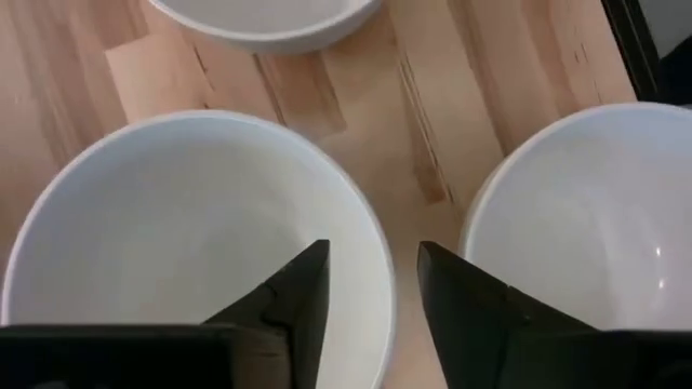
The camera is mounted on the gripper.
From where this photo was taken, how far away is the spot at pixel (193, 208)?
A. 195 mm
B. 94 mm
A.
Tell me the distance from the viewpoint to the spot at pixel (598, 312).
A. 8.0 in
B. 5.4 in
A.
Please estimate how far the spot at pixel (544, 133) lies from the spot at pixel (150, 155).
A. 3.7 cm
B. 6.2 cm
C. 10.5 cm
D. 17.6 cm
D.
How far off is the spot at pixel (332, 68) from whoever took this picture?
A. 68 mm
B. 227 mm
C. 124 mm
B.
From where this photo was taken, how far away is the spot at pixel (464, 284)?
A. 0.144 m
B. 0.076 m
B.
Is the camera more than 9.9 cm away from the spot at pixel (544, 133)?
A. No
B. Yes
B.
